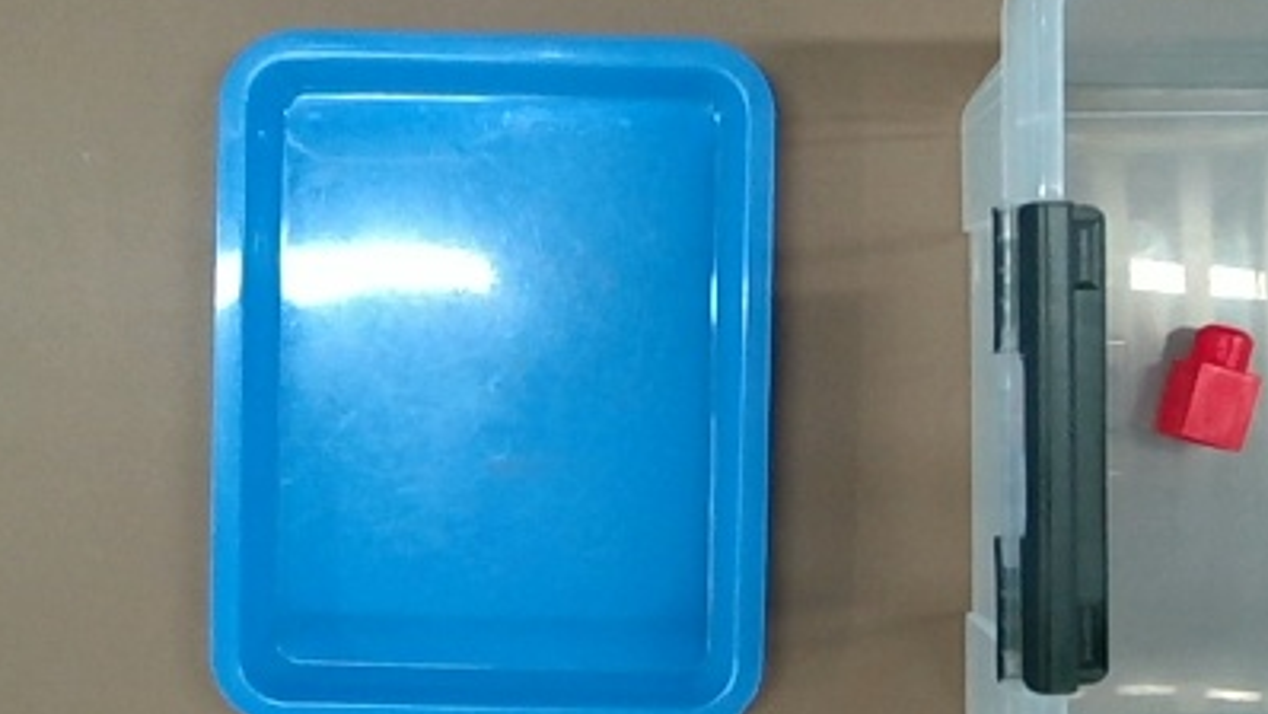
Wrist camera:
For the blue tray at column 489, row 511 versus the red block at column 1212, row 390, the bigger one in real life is the blue tray.
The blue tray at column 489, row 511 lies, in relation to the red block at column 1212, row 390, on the left side of it in the image.
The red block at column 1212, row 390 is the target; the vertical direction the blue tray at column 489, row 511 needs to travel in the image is up.
